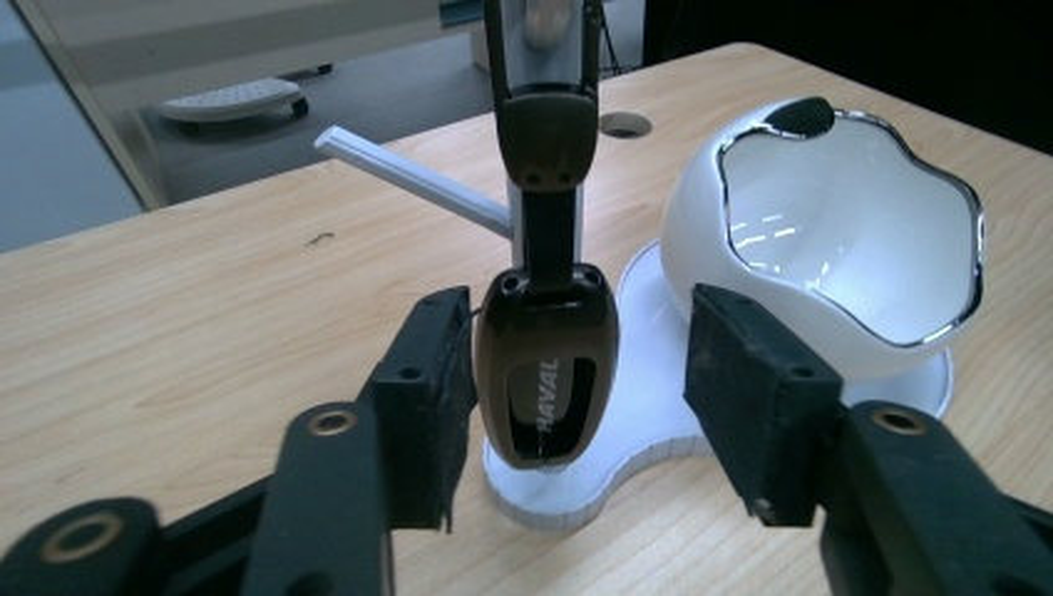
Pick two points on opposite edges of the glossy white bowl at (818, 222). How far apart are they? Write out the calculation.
Physical size ~ 12.9 cm
Edge pixels: (681, 181), (979, 291)
Size in pixels = sqrt((979 - 681)**2 + (291 - 181)**2) = 318 px
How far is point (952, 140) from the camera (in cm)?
45.1
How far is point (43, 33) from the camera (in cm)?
102.2
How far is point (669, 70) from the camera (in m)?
0.568
